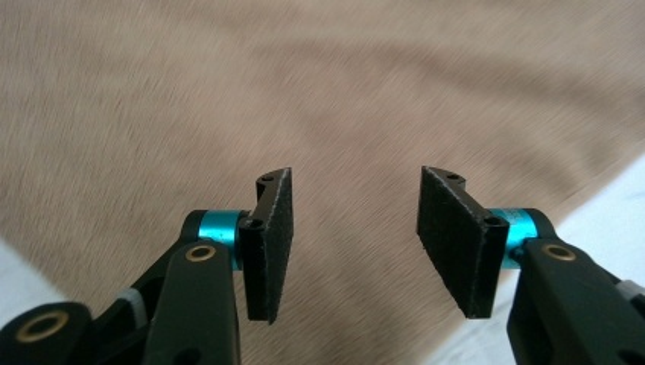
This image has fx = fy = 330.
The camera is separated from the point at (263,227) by 7.5 centimeters.
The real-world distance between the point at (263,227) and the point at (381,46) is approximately 17.5 centimeters.
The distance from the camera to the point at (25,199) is 16.9 centimeters.
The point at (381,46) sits 21.1 centimeters from the camera.
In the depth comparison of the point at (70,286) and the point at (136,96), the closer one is the point at (70,286).
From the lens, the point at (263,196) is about 9.1 centimeters away.
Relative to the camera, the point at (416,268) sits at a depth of 15.0 centimeters.
